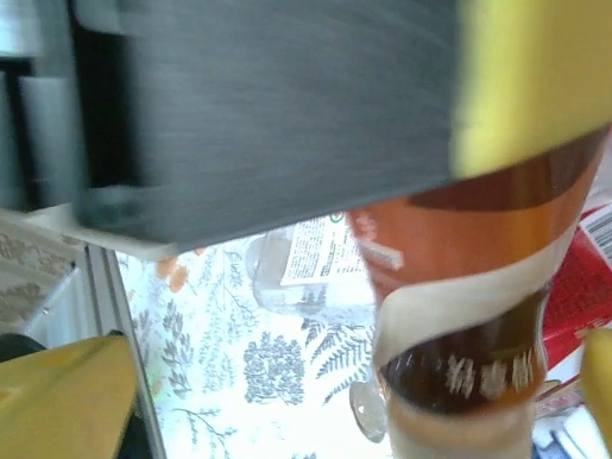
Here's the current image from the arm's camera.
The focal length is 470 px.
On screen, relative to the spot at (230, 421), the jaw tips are higher.
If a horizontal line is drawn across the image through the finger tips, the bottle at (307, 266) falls above it.
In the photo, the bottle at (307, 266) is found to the left of the gripper.
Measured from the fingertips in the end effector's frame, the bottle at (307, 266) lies 2.8 cm to the left, 10.6 cm down and 17.7 cm forward.
